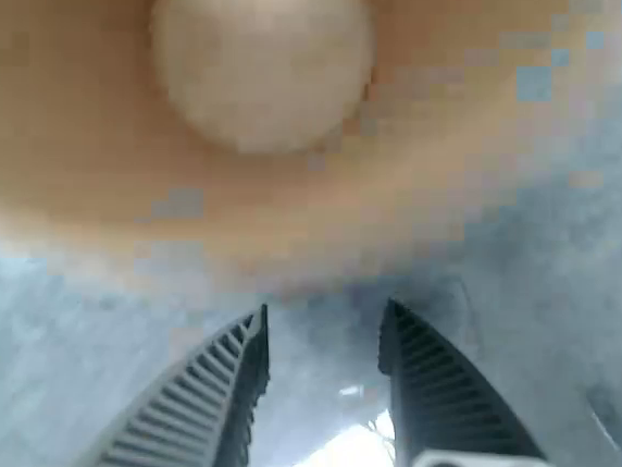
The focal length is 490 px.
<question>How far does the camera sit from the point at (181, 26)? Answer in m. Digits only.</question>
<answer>0.131</answer>
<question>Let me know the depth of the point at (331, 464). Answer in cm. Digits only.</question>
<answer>13.6</answer>
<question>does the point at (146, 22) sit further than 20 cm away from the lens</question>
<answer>no</answer>
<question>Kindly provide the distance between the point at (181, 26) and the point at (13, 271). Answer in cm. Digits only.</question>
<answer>8.7</answer>
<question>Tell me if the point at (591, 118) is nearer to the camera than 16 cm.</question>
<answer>yes</answer>
